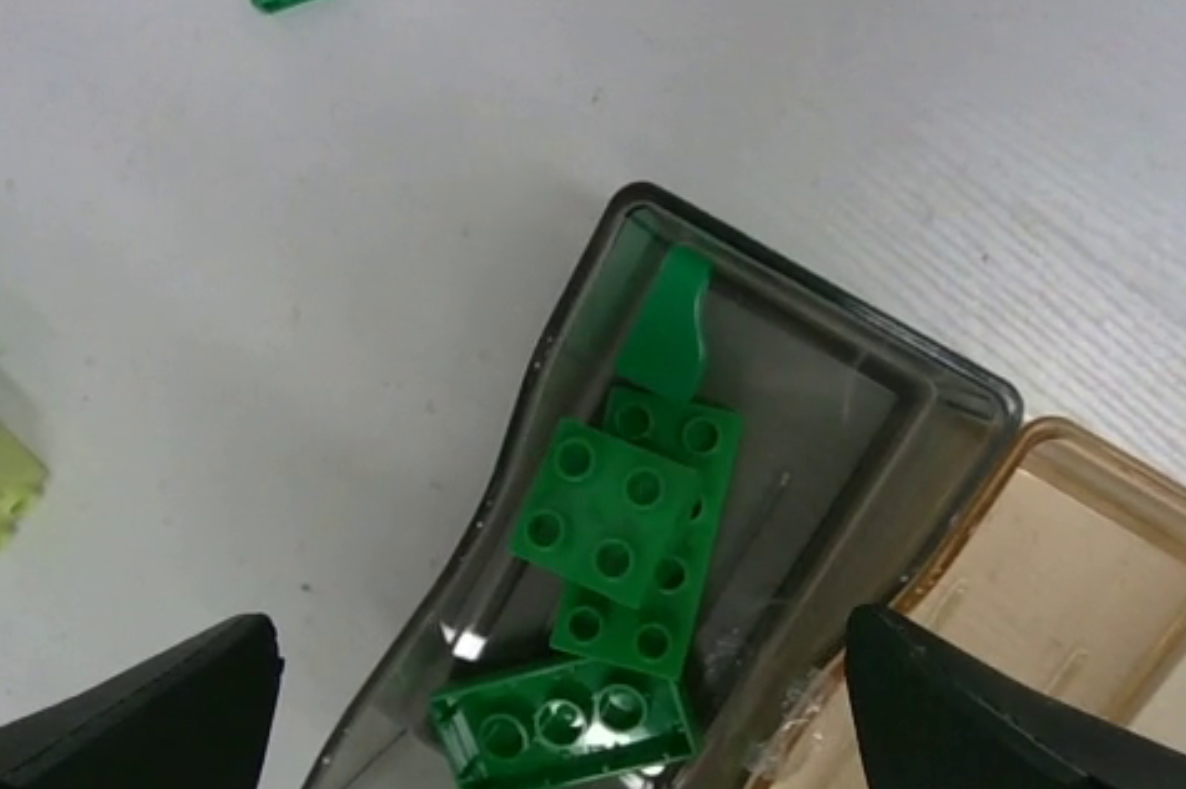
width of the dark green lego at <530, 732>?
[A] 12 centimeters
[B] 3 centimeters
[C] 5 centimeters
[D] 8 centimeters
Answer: [B] 3 centimeters
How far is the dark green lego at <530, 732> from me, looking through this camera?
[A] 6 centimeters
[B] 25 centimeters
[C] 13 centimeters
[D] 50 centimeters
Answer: [B] 25 centimeters
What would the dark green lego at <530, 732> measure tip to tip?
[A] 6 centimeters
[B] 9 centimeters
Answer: [A] 6 centimeters
